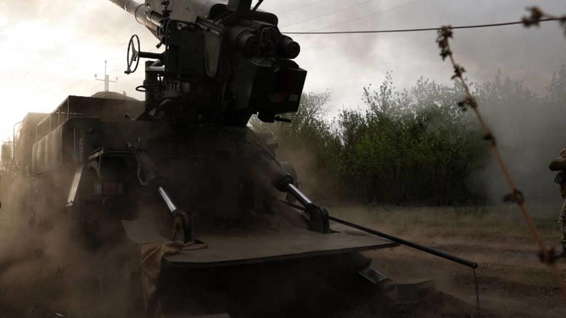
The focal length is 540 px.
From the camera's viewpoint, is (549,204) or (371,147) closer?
(549,204)

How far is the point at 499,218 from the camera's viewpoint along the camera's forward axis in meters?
14.9

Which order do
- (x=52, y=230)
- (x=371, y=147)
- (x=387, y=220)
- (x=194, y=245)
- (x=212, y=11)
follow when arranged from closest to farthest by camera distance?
(x=194, y=245), (x=212, y=11), (x=52, y=230), (x=387, y=220), (x=371, y=147)

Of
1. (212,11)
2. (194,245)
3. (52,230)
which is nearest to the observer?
(194,245)

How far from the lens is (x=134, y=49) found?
6.80 m

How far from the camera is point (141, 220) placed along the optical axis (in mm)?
6444

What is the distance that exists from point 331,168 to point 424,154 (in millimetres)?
4489

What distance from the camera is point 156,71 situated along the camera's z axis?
6661 millimetres

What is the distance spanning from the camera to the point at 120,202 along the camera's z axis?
6735 mm

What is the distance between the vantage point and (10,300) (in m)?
6.28

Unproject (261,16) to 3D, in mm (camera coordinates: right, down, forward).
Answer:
(-251, -1666, 6336)

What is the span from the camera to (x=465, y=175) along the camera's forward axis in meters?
21.0

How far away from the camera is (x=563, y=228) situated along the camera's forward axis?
913cm

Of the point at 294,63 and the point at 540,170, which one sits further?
the point at 540,170

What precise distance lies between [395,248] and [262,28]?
20.1 ft

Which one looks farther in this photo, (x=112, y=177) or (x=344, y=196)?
(x=344, y=196)

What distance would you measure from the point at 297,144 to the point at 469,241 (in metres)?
14.8

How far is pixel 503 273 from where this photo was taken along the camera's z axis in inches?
308

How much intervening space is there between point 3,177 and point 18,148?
258 centimetres

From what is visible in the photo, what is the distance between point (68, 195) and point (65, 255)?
853 millimetres

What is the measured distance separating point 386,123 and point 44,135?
613 inches

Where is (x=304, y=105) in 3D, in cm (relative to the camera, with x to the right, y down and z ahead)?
(109, -270, 2761)

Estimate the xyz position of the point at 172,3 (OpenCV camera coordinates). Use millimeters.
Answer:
(-1450, -2039, 7086)
